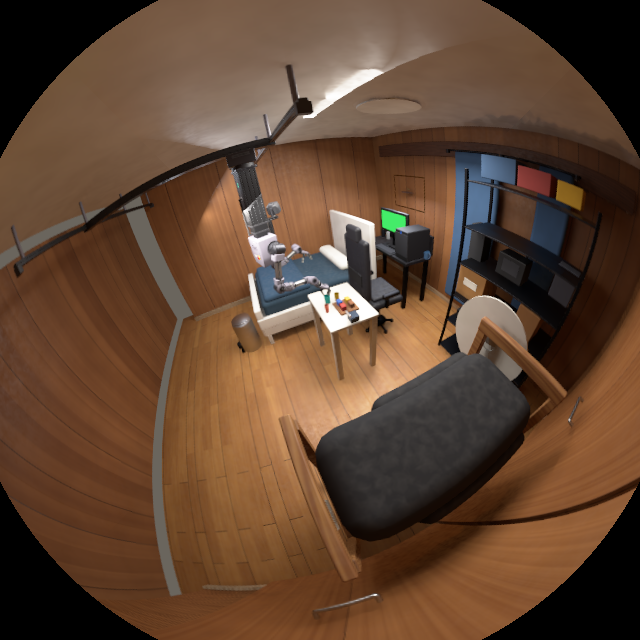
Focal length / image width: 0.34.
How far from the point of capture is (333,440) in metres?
0.733

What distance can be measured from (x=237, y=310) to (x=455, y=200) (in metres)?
4.013

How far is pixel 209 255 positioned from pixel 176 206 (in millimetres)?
1087

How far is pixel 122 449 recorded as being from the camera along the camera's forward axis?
1337mm

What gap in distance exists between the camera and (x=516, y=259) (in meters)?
1.256

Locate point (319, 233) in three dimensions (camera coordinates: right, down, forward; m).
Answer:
(-0.009, -1.641, 3.876)

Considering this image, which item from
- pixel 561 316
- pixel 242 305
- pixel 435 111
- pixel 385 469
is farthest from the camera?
pixel 242 305

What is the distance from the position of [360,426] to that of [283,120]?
5.032 feet

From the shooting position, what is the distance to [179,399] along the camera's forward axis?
8.083 ft

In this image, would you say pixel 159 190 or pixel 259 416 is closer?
pixel 259 416

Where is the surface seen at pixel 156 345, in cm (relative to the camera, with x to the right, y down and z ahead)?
(-282.3, 44.0, 297.0)

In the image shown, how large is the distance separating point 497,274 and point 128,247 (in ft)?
17.187

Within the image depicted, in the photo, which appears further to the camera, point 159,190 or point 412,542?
point 159,190

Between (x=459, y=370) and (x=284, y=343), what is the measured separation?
2492 millimetres

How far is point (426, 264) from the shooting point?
284.7 centimetres

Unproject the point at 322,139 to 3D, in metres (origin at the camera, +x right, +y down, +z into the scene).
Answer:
(0.043, -3.113, 2.815)

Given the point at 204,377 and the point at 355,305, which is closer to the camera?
the point at 355,305

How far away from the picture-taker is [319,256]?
3.617 m

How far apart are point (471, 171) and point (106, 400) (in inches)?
190.43

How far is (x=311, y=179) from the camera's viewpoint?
321.7cm

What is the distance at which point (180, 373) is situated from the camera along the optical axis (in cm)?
285.3

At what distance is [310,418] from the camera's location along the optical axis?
2.106m

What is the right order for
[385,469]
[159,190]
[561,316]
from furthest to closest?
[159,190], [561,316], [385,469]
